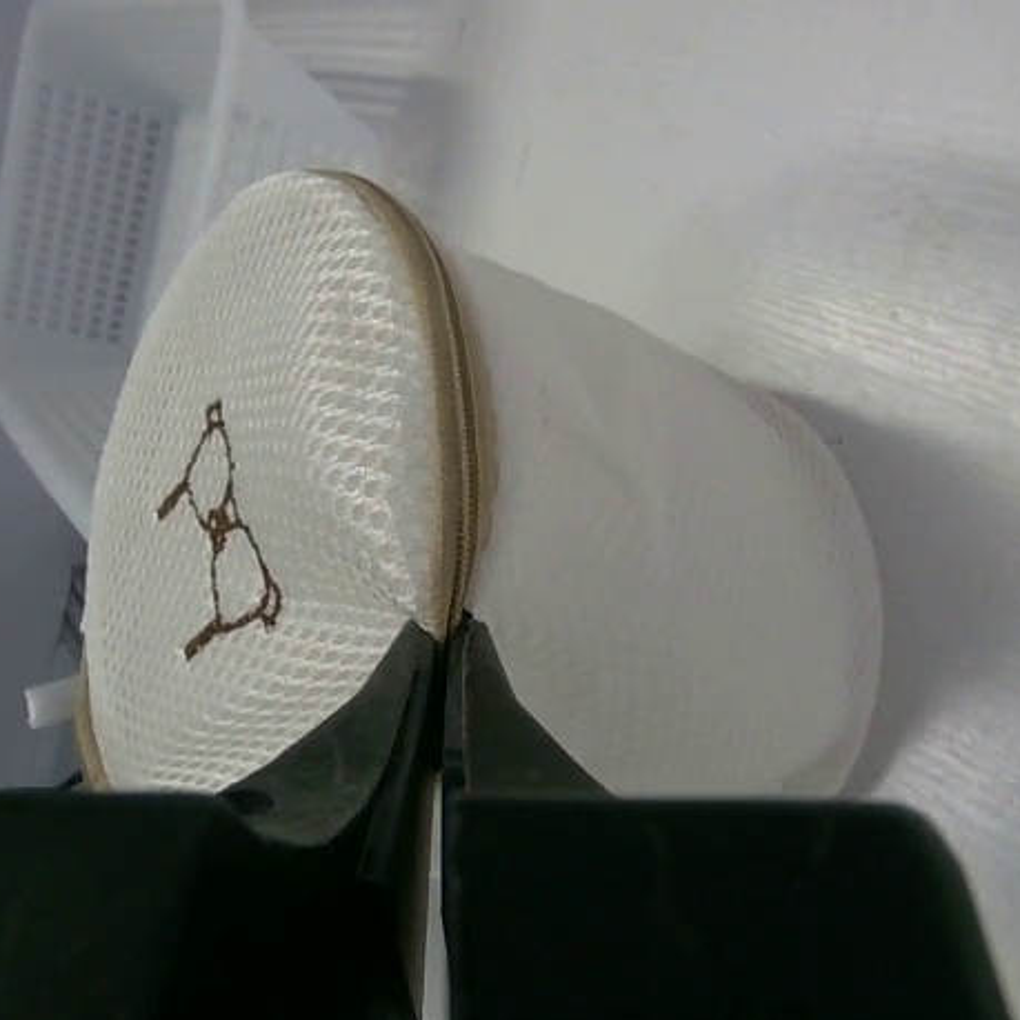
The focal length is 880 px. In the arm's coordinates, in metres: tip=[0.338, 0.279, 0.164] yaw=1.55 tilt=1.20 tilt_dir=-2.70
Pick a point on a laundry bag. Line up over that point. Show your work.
Laundry bag: pixel (376, 434)
Where the gripper would land: (835, 633)
Error right in the image ≈ -0.005 m
Error up in the image ≈ 0.034 m
Image right, in the arm's axes = (cos(yaw), sin(yaw)) = (cos(1.55), sin(1.55)) = (0.021, 1.000)
Image up, in the arm's axes = (-sin(yaw), cos(yaw)) = (-1.000, 0.021)
Move = error right × image right + error up × image up = -0.005 × (0.021, 1.000) + 0.034 × (-1.000, 0.021) = (-0.034, -0.004) m
Goal = tip + move = (0.338, 0.279) + (-0.034, -0.004) = (0.304, 0.275) m
Distance to move = √((-0.034)² + (-0.004)²) = 0.034 m
Lined up before the move (within 0.02 m)? 0.034 ≥ 0.02, so no
